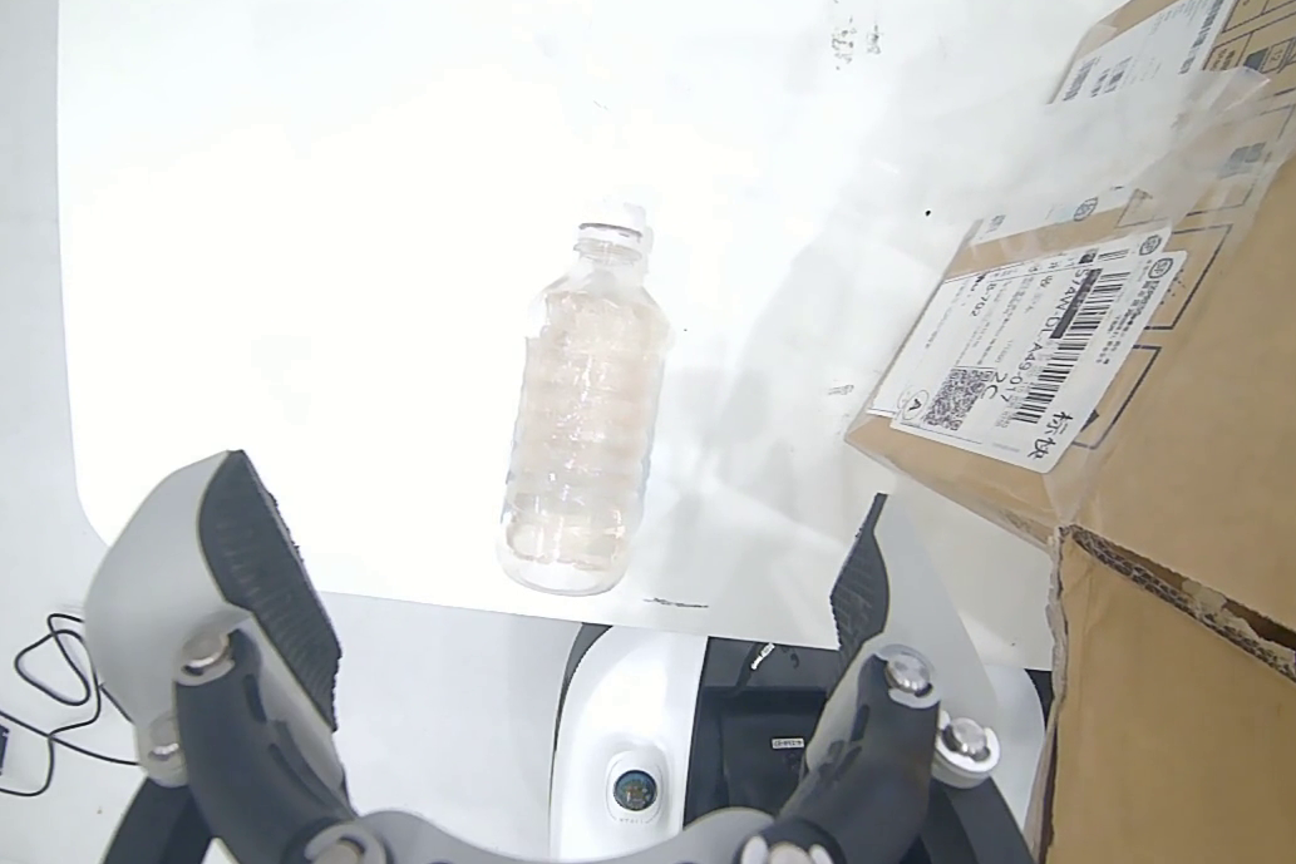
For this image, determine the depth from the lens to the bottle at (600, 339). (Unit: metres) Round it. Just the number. 0.27
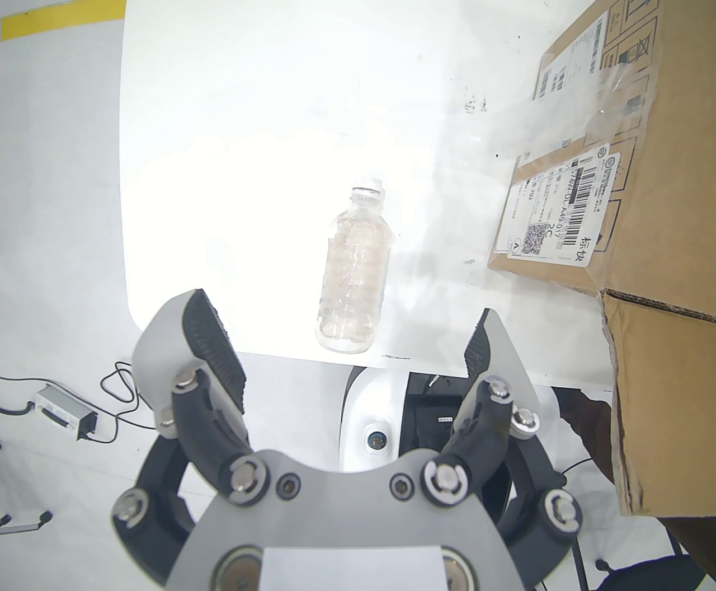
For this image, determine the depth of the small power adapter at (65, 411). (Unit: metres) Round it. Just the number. 1.05
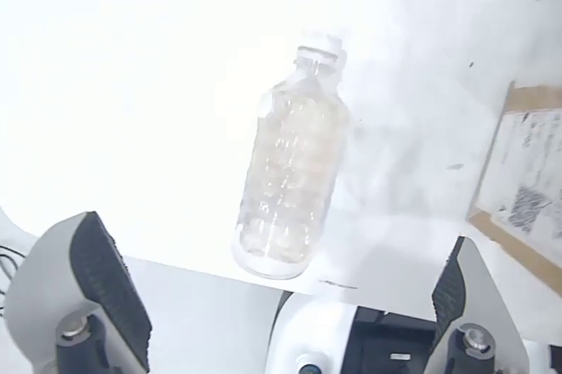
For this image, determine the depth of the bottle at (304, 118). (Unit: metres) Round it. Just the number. 0.28
